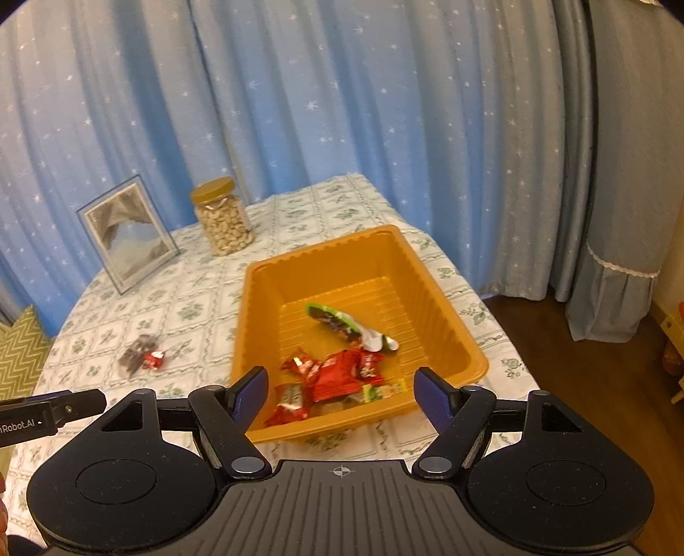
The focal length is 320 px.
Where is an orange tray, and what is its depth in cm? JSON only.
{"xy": [369, 275], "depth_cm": 44.7}
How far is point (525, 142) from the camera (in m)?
0.92
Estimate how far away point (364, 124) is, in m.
0.84
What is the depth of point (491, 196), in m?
1.07
